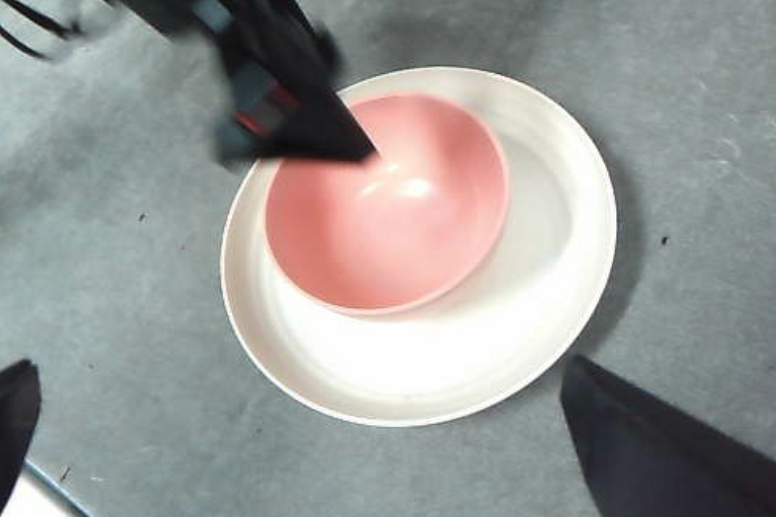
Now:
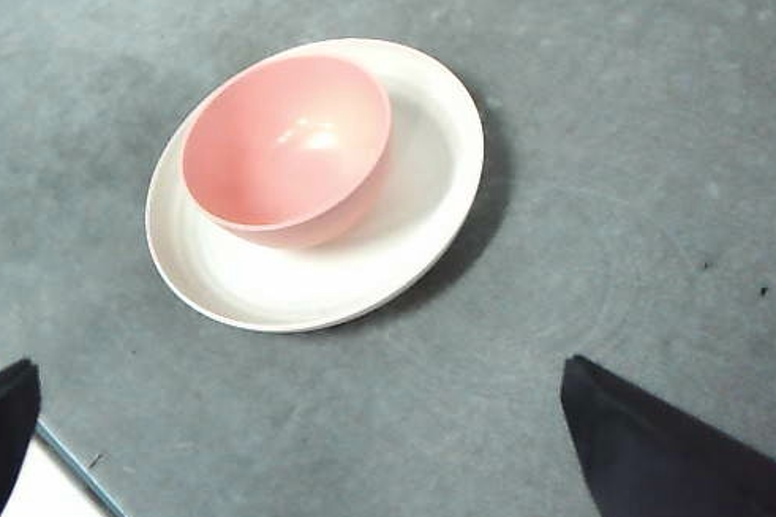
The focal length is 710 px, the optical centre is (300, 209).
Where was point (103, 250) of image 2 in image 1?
[51, 269]
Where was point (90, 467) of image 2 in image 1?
[61, 480]
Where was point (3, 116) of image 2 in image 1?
out of view
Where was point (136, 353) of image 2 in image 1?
[93, 366]
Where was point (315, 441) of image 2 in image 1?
[269, 430]
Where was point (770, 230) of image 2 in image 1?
[666, 181]
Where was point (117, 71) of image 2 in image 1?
[47, 89]
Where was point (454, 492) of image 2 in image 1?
[399, 461]
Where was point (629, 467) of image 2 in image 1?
on the gripper
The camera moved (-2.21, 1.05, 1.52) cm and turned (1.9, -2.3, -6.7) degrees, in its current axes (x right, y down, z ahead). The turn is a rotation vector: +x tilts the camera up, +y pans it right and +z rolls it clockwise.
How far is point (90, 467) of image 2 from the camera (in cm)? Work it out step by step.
Match in image 1: (61, 480)
Lens distortion: small
Without the rotation = (61, 480) rotated by (-1.9, 2.3, 6.7) degrees = (58, 475)
Shift in x = 58 − 90 = -32 px
Pixels from centre = 58 − 300 = -242 px
Depth = (focal length × move right − pixels from centre × move ahead) ÷ shift = (710 × (-2.21) − (-242) × 1.52) ÷ (-32) = (-1569.1 − (-367.84)) ÷ (-32) = -1201.26 ÷ (-32) = 37.5 cm
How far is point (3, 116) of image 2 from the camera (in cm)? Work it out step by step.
Match in image 1: out of view, so can't triangulate
Depth by eye ≈ 57.5 cm
